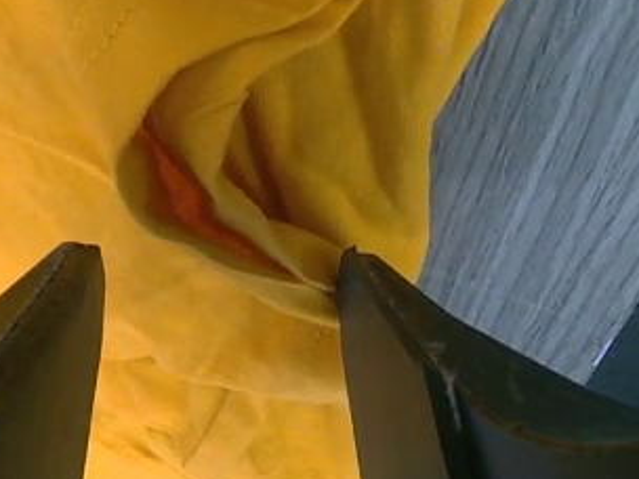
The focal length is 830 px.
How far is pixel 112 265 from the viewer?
0.585 feet

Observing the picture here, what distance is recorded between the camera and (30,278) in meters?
0.12

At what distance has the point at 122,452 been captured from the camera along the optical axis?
0.767ft

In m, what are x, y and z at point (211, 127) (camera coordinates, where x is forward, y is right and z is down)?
(0.142, -0.019, -0.020)

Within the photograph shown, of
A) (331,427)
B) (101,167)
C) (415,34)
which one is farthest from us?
(331,427)

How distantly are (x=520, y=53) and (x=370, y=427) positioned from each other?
7.0 centimetres

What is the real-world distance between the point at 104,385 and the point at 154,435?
0.78 inches

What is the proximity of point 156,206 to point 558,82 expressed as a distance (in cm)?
7.5

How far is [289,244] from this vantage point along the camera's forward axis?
6.09 inches

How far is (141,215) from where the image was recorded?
0.494ft

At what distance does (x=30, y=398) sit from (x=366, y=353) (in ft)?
0.15

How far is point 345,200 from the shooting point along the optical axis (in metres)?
0.16

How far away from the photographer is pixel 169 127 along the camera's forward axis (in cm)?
14.2

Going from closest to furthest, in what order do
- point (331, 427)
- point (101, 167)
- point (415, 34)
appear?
1. point (415, 34)
2. point (101, 167)
3. point (331, 427)

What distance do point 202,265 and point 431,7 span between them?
0.07 meters

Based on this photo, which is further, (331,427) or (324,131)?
(331,427)

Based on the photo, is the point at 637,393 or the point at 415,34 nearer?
the point at 415,34

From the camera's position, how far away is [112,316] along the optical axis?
0.615 ft

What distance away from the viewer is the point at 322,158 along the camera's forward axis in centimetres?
15.3

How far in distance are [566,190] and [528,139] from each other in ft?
0.04

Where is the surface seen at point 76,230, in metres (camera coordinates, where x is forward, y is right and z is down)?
(0.176, -0.053, -0.002)

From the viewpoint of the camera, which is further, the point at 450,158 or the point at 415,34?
the point at 450,158

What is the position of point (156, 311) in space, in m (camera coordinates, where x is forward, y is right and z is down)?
(0.181, -0.036, 0.016)
